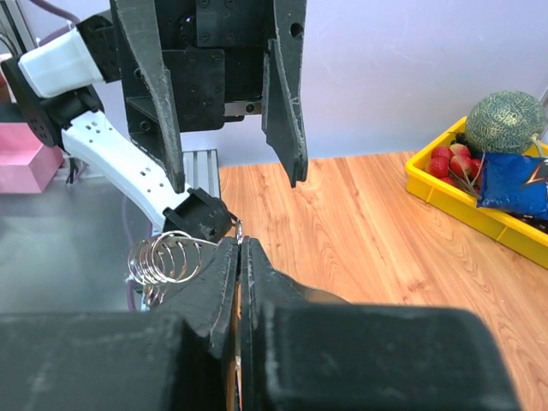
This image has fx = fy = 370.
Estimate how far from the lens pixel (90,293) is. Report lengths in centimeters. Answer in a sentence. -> Seen from the camera, pixel (90,293) lies at a depth of 53.5 centimeters.
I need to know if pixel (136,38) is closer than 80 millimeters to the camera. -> No.
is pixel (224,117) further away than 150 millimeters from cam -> Yes.
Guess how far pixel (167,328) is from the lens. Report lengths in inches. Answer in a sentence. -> In camera coordinates, pixel (167,328) has a depth of 1.4 inches.
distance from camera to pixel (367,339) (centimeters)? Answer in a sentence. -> Pixel (367,339) has a depth from the camera of 3.3 centimeters.
